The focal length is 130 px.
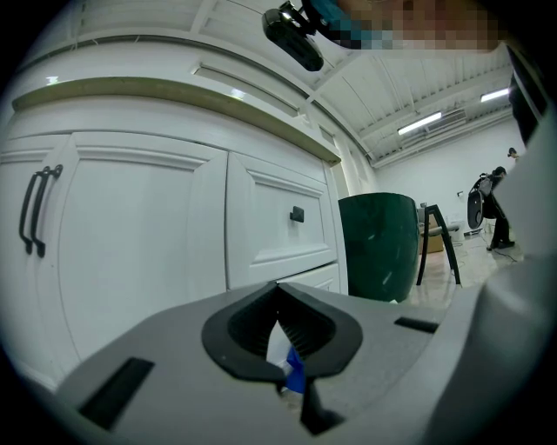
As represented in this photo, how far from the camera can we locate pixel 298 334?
77 millimetres

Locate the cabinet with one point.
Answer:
(147,243)

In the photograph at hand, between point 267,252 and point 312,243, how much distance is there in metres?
0.123

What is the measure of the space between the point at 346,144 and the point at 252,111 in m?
3.634

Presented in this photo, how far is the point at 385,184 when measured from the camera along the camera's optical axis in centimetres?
326.1

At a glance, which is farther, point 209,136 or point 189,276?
point 209,136

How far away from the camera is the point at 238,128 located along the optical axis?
0.229 m

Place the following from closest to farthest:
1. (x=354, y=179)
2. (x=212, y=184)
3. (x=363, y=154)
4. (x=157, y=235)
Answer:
(x=157, y=235) → (x=212, y=184) → (x=354, y=179) → (x=363, y=154)

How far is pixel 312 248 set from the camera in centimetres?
28.9

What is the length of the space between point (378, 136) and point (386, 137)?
308 mm

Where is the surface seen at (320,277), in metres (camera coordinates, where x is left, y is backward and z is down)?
(-0.097, -0.281, 0.131)

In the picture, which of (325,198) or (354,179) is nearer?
(325,198)

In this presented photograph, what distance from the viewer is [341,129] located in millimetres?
2592

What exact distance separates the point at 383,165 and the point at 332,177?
4594 millimetres

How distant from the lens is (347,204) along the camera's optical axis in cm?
64.5

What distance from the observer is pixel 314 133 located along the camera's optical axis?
13.31 inches

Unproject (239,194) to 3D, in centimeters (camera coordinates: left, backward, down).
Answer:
(6.3, -20.4, -4.4)

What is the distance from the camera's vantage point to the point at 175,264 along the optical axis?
134 mm
